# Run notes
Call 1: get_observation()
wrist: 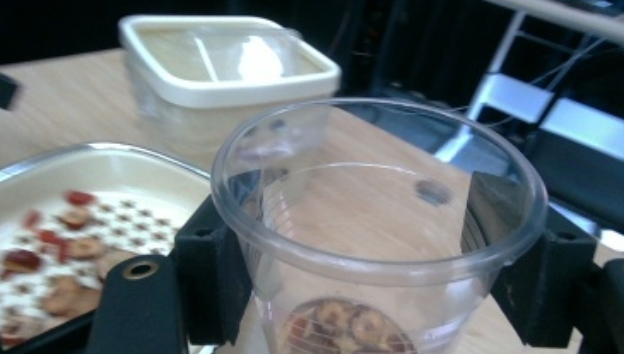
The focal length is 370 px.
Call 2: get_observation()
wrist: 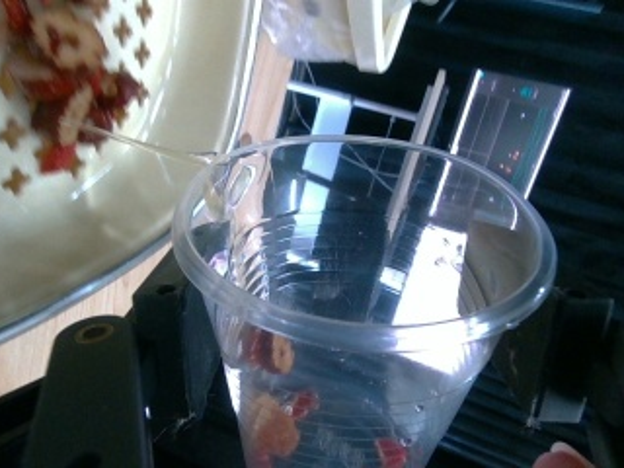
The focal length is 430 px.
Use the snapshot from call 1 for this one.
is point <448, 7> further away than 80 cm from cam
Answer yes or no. Yes.
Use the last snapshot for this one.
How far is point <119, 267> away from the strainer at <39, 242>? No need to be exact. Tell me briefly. I get 2 cm.
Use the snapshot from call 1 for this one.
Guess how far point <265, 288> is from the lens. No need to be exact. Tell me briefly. About 7 cm from the camera.
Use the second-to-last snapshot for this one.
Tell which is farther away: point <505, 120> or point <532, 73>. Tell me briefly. Farther: point <505, 120>
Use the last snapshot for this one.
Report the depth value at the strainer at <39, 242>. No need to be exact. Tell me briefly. Looks like 11 cm.
